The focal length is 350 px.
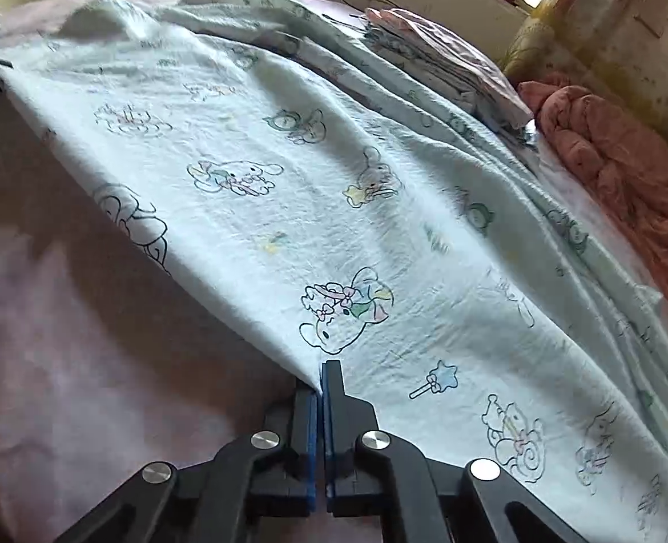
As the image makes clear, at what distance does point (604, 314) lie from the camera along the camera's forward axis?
239 mm

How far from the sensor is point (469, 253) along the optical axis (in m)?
0.213

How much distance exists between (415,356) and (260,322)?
72 mm

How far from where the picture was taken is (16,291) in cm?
9.4

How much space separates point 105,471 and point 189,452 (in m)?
0.029

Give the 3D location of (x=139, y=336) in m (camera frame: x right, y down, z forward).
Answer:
(-0.069, 0.023, 0.110)

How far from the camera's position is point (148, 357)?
10.7cm

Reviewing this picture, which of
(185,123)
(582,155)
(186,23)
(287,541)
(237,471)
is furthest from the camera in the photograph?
(582,155)

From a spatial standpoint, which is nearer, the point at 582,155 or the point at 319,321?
the point at 319,321

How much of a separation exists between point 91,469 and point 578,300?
0.316 meters

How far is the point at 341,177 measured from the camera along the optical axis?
21.8 cm

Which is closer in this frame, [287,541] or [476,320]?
[287,541]

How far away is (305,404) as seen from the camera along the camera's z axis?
9.5 cm

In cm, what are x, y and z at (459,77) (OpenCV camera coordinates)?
(18.6, -28.3, 43.4)

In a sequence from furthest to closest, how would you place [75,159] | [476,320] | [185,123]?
[185,123] → [476,320] → [75,159]

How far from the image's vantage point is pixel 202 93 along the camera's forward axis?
0.230 m

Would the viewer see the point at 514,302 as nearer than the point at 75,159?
No

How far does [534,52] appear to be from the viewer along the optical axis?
2.851ft

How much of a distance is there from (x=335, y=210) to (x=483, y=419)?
5.26 inches

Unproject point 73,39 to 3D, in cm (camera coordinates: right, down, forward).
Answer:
(-25.8, -23.9, 22.1)

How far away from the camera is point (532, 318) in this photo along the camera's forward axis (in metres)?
0.182

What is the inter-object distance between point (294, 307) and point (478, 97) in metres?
0.449

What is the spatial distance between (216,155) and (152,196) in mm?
65
